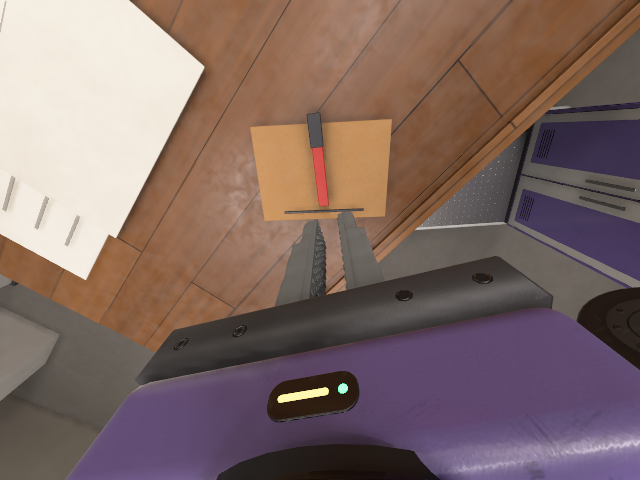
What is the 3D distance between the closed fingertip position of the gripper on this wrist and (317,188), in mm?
331

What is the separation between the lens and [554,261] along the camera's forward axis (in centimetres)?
148.8

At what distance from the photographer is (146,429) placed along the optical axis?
0.170ft

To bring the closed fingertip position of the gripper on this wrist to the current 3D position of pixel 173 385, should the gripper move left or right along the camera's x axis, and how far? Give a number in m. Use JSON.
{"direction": "left", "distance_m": 0.047}

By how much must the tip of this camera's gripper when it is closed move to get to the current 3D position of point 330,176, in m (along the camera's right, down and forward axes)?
(0.013, -0.128, 0.321)

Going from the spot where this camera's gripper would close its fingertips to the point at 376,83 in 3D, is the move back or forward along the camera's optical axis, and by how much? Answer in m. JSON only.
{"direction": "forward", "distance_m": 0.256}

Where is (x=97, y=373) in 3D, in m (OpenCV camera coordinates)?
(-1.921, 1.153, 2.045)

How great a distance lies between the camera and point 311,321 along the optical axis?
0.068 meters

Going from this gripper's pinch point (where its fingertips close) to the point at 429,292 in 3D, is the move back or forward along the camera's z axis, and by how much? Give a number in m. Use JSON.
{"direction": "back", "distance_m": 0.121}

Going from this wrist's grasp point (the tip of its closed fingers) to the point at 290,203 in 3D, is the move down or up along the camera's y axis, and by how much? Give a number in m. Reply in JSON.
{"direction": "up", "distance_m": 0.075}

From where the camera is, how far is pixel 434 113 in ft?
1.508

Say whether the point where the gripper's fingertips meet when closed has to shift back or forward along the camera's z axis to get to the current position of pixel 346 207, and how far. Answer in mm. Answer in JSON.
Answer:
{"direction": "forward", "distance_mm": 349}

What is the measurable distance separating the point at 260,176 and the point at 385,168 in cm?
26.6

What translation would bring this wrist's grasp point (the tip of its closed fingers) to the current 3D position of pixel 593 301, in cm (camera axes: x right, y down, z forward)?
(31.0, 7.9, 9.1)

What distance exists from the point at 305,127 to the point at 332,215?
0.191 meters

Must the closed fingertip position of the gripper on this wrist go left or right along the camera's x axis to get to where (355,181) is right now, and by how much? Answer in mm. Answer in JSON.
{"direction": "right", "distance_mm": 67}

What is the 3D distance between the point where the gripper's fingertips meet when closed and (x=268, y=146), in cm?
36.9

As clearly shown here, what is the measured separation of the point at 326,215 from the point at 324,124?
188 mm

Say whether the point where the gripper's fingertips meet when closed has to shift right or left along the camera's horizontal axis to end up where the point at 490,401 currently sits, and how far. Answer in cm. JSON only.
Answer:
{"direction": "right", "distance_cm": 1.8}

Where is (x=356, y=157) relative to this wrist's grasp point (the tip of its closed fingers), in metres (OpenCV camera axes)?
(0.066, -0.163, 0.304)
